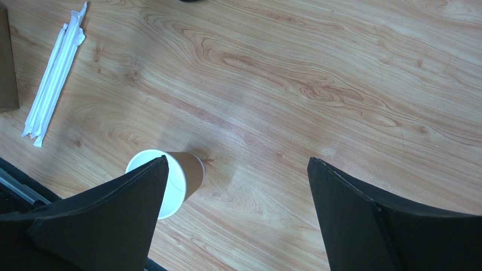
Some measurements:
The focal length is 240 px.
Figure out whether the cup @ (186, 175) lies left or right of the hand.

left

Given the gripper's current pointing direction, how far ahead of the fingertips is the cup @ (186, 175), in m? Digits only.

0.069

